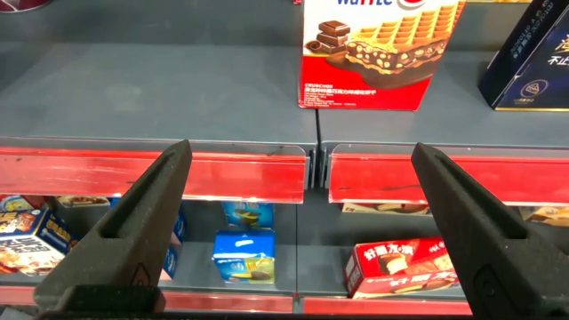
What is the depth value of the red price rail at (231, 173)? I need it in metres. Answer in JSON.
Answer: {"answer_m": 0.221}
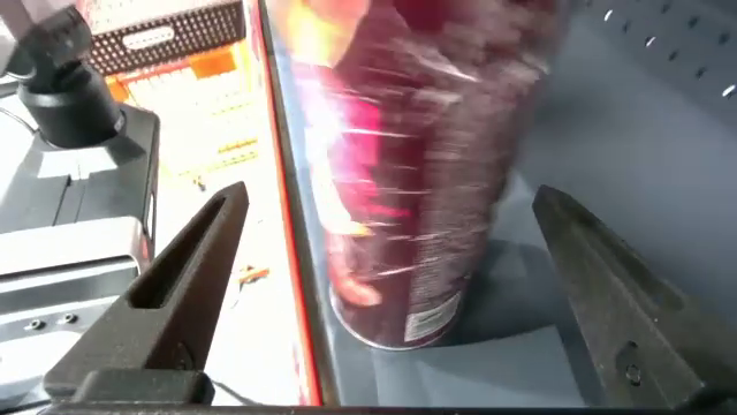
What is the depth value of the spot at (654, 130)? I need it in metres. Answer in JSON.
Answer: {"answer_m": 0.279}
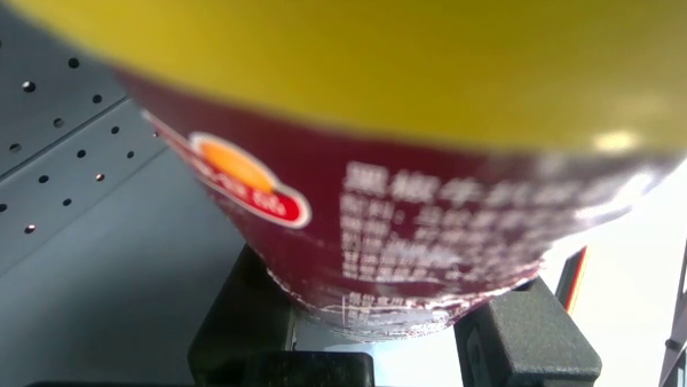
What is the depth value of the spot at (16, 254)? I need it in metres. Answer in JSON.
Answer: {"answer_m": 0.224}
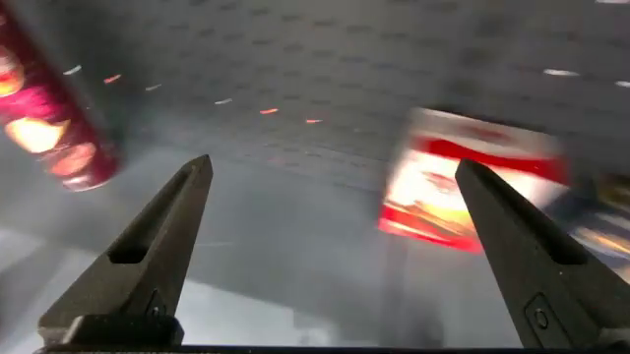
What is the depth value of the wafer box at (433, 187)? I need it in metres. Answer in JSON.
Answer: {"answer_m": 0.328}
